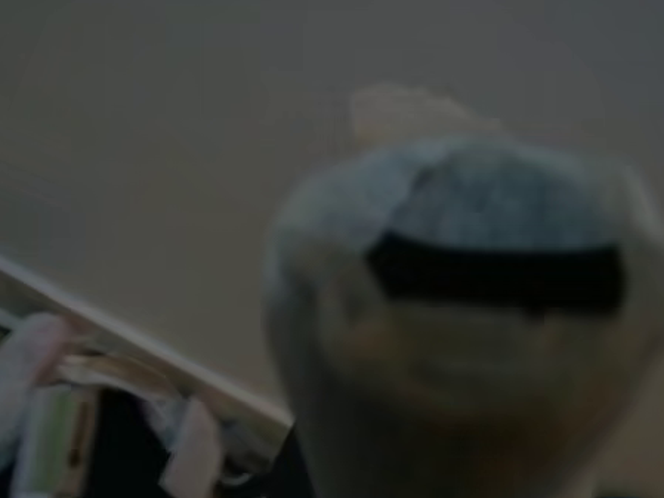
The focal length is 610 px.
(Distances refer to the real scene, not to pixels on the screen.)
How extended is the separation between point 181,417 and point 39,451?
0.472 feet

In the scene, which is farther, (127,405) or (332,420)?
(127,405)

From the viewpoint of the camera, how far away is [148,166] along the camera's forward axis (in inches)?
20.30

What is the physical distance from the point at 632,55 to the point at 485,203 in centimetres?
30.9

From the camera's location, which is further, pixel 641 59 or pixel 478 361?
pixel 641 59

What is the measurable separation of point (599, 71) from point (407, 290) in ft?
1.081

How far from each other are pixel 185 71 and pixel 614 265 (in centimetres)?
39.2

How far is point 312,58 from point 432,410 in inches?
14.41

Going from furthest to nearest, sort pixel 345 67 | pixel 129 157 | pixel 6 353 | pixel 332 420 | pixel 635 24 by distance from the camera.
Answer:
pixel 6 353 → pixel 129 157 → pixel 345 67 → pixel 635 24 → pixel 332 420

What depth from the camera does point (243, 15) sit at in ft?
1.333

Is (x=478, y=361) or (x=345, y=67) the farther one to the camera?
(x=345, y=67)

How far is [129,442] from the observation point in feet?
2.210

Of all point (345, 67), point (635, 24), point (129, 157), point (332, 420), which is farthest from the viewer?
point (129, 157)

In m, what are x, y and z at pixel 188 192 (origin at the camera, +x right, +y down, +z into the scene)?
(-0.121, -0.047, 0.524)

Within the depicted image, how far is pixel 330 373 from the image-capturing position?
0.279ft

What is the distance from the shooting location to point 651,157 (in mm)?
389

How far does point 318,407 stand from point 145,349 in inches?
25.23

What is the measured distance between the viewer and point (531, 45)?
367mm

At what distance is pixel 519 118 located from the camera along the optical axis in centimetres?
39.7

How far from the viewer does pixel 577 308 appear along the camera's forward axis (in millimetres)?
99

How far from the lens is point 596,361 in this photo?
97 mm

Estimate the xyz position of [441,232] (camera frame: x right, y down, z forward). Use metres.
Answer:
(0.019, -0.003, 0.102)

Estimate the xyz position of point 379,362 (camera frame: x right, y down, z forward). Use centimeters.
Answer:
(0.7, 1.6, 8.4)
